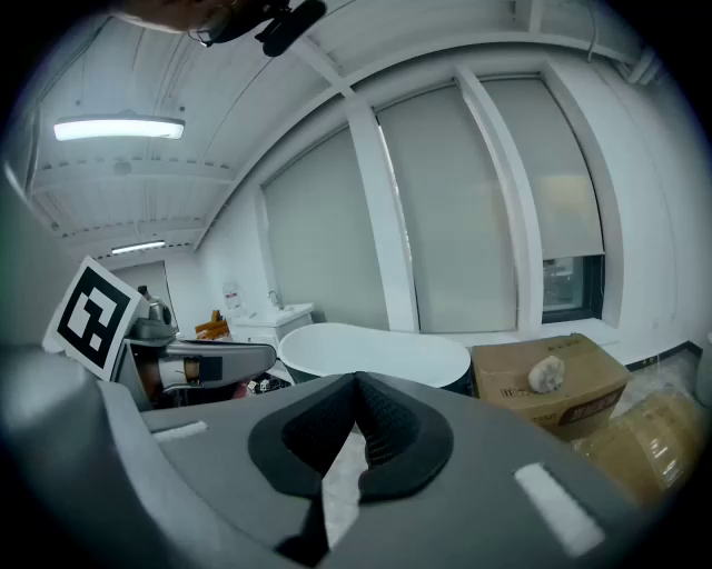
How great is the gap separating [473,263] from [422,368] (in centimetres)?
94.6

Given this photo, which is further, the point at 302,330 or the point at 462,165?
the point at 302,330

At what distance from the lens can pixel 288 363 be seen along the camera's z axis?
1031 mm

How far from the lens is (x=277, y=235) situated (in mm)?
2169

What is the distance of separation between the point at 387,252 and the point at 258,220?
201.2 centimetres

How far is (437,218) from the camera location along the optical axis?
123.2 centimetres

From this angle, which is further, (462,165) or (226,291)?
(226,291)

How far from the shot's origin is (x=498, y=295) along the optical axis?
112.1 cm

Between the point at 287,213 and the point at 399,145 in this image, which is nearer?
the point at 399,145

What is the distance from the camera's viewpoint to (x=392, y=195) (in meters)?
1.21

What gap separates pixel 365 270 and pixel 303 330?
2.757 ft

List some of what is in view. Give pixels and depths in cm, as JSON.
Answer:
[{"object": "bathtub", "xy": [378, 355], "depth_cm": 145.4}]

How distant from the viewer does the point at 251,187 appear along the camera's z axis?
205.9 cm

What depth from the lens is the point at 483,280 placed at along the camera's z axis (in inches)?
45.78

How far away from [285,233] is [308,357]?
1589mm

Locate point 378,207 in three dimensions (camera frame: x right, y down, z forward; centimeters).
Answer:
(18.2, -64.6, 126.4)

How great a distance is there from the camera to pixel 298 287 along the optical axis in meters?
2.14

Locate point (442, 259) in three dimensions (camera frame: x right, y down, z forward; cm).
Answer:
(71.0, -23.2, 128.5)
